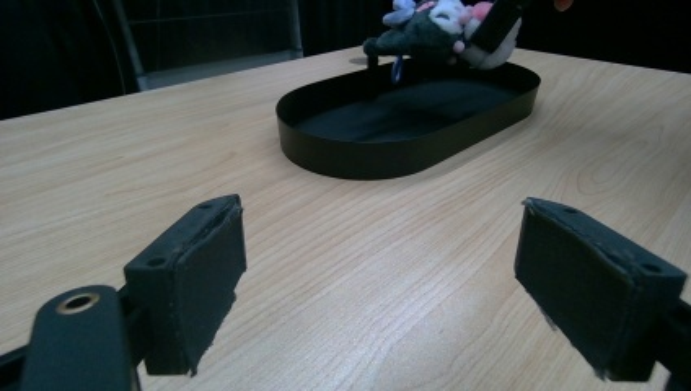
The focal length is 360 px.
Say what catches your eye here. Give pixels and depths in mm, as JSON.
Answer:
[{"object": "plush toy", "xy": [432, 25], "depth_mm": 298}, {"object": "tray", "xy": [408, 123], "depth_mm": 339}]

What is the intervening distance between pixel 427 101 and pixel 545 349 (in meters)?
0.29

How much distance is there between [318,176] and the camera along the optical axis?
0.881ft

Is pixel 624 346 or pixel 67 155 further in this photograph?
pixel 67 155

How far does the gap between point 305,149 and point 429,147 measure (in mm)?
92

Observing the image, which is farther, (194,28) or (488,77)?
(194,28)

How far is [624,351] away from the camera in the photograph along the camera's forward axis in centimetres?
6.1

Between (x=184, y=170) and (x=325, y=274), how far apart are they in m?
0.16

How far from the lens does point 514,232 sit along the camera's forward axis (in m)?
0.21

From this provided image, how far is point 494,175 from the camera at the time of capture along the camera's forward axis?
0.26 meters

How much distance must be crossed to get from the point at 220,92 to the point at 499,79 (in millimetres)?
340

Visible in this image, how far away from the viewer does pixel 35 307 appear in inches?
6.81

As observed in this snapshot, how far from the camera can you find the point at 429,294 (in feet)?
0.57

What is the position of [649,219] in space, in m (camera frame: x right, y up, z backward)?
(0.188, -0.014, -0.217)

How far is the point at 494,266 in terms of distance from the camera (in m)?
0.19

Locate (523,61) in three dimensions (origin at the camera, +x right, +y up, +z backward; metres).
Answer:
(0.273, 0.207, -0.539)

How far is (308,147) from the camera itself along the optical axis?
26.2cm

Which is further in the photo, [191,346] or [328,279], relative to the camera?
[328,279]
